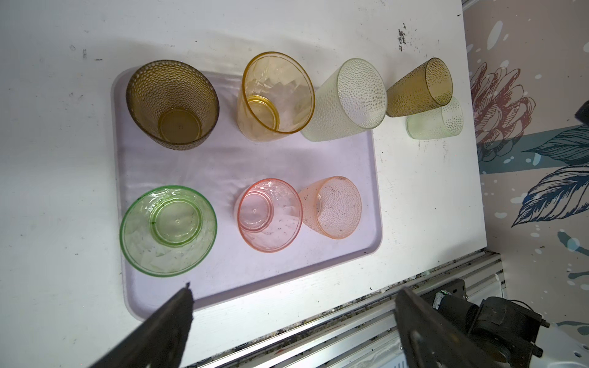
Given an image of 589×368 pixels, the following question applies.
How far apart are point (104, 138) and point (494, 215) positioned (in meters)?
0.885

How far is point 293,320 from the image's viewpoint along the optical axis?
309 mm

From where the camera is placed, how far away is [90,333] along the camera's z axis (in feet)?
0.695

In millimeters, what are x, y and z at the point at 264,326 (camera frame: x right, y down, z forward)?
(-40, 193, 290)

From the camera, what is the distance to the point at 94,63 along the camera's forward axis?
0.227 metres

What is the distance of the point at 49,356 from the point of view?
0.650 ft

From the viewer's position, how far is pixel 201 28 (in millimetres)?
279

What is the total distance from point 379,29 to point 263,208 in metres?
0.425

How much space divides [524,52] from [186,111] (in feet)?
2.649

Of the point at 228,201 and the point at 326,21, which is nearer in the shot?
the point at 228,201

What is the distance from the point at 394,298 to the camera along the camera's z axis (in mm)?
406

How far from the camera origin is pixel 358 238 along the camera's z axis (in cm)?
36.9

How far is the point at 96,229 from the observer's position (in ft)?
0.719

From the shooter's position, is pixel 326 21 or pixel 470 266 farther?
pixel 470 266

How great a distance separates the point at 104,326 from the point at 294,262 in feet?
0.733

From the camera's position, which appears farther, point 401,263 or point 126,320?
point 401,263

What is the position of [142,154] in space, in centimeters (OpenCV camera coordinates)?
(-17.5, -2.7, 23.9)
